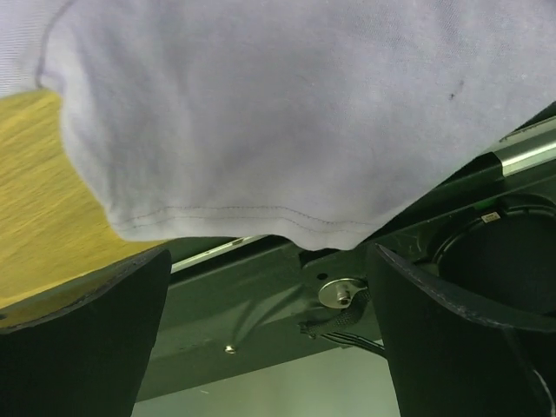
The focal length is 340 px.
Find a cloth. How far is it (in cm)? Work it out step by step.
Position in the image: (287, 113)
Edges: (61, 125), (522, 125)
Size in pixels = 522 − 61 = 461 px
Physical size ≈ 19.1 cm
Depth = focal length × physical size / size in pixels = 340 × 19.1 / 461 = 14.1 cm
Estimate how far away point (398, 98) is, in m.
0.14
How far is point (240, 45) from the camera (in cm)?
12.1
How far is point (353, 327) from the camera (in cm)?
24.5
